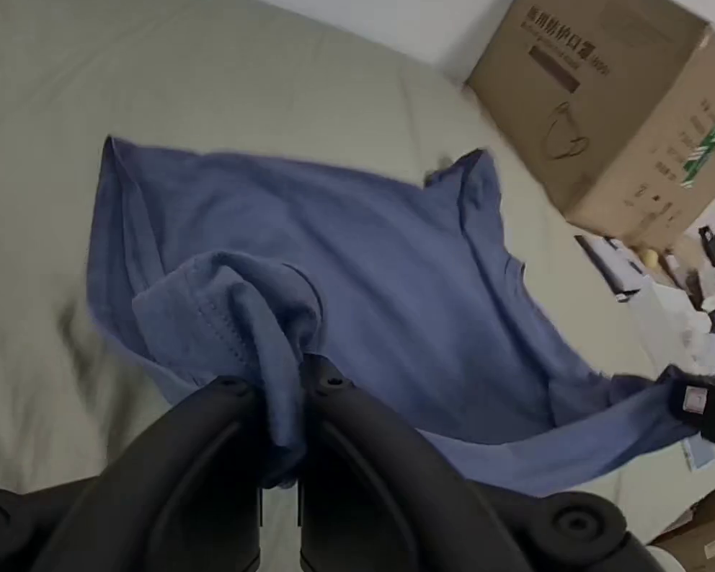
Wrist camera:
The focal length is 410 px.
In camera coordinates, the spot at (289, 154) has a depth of 46.7 centimetres.
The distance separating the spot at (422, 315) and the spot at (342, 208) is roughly 14.2 centimetres.
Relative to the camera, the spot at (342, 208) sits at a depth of 43.1 centimetres.
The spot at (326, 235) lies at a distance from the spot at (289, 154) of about 14.8 centimetres.
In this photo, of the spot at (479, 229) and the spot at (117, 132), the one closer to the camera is the spot at (117, 132).
